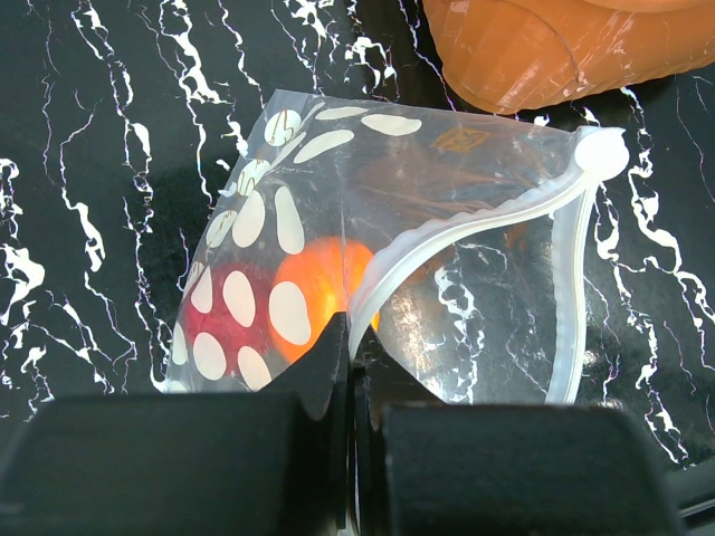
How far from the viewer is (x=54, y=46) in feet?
1.07

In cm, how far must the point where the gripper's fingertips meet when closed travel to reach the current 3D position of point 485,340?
20.7

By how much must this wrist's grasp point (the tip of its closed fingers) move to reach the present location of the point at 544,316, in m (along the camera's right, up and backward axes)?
(0.143, -0.015, -0.181)

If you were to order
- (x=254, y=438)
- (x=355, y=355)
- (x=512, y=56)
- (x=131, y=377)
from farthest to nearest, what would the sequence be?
(x=131, y=377) > (x=512, y=56) > (x=355, y=355) > (x=254, y=438)

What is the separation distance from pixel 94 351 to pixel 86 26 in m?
0.25

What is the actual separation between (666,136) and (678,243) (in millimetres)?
87

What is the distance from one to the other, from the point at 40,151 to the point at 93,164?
40 millimetres

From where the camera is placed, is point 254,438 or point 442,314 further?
point 442,314

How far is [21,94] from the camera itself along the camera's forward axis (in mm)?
324

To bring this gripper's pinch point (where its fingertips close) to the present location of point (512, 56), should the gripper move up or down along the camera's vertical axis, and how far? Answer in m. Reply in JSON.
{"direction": "up", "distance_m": 0.143}

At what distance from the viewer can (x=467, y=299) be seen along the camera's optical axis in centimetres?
33.0

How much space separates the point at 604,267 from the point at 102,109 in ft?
1.32

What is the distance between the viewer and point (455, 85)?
32.9 centimetres

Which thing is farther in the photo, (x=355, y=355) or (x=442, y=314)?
(x=442, y=314)

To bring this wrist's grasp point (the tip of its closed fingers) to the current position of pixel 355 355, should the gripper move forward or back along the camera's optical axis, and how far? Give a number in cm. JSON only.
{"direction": "back", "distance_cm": 4.2}

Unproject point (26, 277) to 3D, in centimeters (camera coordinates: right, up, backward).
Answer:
(-24.4, -0.4, -31.5)

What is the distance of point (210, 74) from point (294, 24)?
0.08 meters

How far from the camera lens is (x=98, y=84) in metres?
0.33

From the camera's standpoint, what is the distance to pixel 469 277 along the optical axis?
33.0 cm

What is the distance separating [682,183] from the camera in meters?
0.34

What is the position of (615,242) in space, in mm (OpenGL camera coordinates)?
(200, 23, -337)

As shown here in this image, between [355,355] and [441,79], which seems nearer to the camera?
[355,355]

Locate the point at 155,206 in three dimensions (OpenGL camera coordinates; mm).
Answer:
(-152, 49, -323)

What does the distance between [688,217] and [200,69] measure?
1.310ft

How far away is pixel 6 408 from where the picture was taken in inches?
12.15

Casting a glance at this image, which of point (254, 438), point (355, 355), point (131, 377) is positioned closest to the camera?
point (254, 438)

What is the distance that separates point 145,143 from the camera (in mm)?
326
